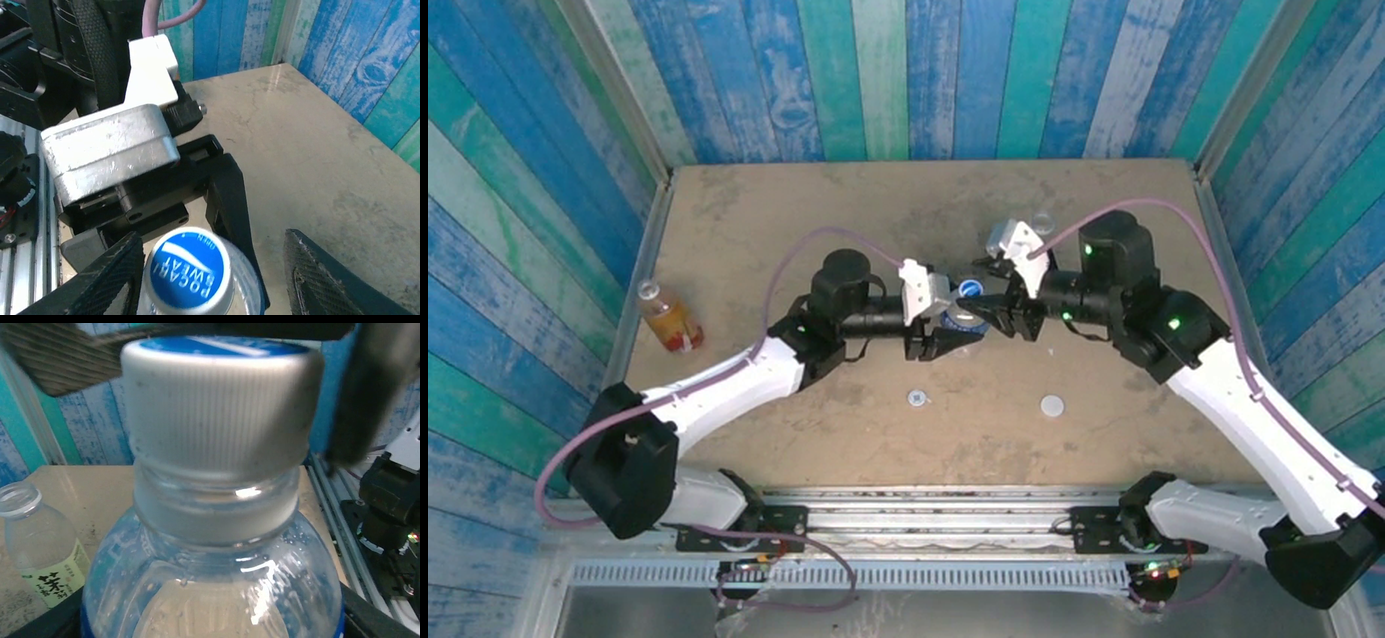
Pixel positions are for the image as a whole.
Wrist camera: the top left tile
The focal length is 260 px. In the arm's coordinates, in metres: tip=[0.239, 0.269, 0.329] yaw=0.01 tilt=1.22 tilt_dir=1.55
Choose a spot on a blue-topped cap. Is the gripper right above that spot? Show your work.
Blue-topped cap: at (189, 279)
Going straight down, the gripper lands at: (214, 243)
Gap right in the image ≈ -0.008 m
Gap up in the image ≈ -0.014 m
Image right, in the arm's axes = (cos(yaw), sin(yaw)) = (cos(0.01), sin(0.01)) = (1.000, 0.010)
Image up, in the arm's axes = (-sin(yaw), cos(yaw)) = (-0.010, 1.000)
Move = gap right · image right + gap up · image up = -0.008 · (1.000, 0.010) + (-0.014) · (-0.010, 1.000) = (-0.008, -0.014) m
Target = tip + move = (0.239, 0.269) + (-0.008, -0.014) = (0.231, 0.255) m
Length of the move = √((-0.008)² + (-0.014)²) = 0.016 m
Lined up (within 0.02 m)? 0.016 < 0.02, so yes
